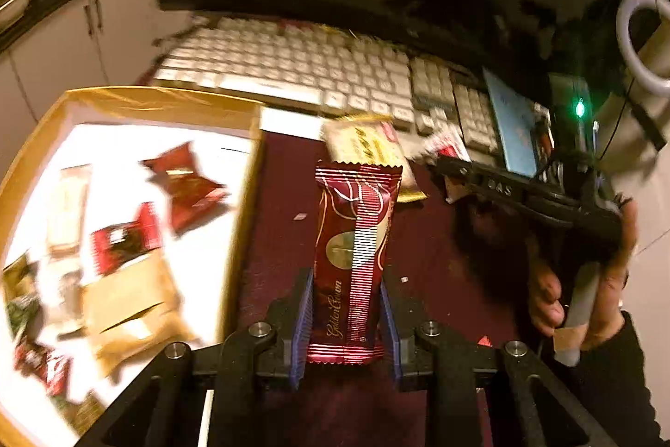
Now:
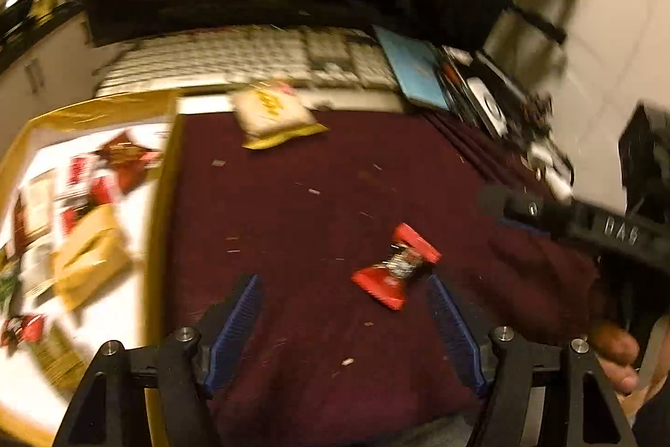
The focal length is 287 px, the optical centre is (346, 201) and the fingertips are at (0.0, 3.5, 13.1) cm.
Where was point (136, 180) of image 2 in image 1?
[196, 219]
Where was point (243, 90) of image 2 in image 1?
[339, 121]
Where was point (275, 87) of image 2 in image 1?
[377, 127]
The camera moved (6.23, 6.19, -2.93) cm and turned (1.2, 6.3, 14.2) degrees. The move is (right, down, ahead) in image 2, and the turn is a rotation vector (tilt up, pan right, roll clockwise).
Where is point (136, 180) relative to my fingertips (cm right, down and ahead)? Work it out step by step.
Match in image 1: (196, 219)
Lens distortion: too large to triangulate
Depth ≈ 19.9 cm
Right of the camera ≈ -18.1 cm
Down from the camera ≈ -1.8 cm
Offset = (right, down, depth) − fingertips = (-18.1, -1.8, 19.9) − (0.0, 3.5, 13.1) = (-18.1, -5.3, 6.8) cm
Between the fingers? no
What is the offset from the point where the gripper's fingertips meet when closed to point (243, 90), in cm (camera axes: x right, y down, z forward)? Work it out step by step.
Match in image 1: (339, 121)
Lens distortion: too large to triangulate
Depth ≈ 29.2 cm
Right of the camera ≈ -11.6 cm
Down from the camera ≈ -12.6 cm
Offset = (right, down, depth) − fingertips = (-11.6, -12.6, 29.2) − (0.0, 3.5, 13.1) = (-11.6, -16.1, 16.1) cm
Between the fingers? no
